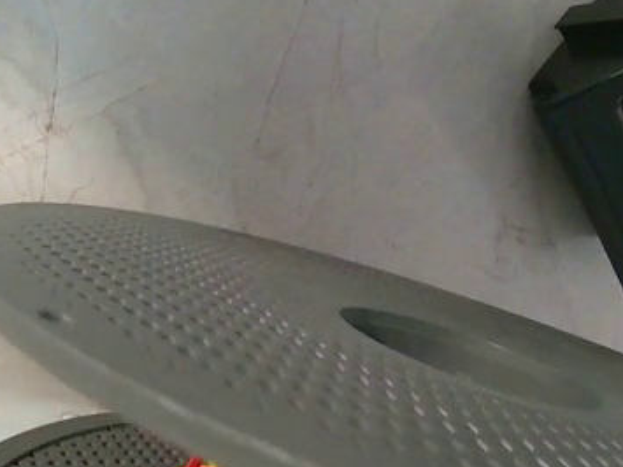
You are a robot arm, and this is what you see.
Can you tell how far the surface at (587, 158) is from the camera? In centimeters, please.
28.2 cm.
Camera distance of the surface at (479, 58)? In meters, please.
0.286 m.
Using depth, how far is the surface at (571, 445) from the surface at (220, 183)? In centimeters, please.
16.2 cm.
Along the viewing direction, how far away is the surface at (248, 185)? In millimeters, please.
231 mm.
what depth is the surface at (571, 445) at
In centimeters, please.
8.1 cm.
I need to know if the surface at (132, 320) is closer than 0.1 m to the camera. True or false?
True.
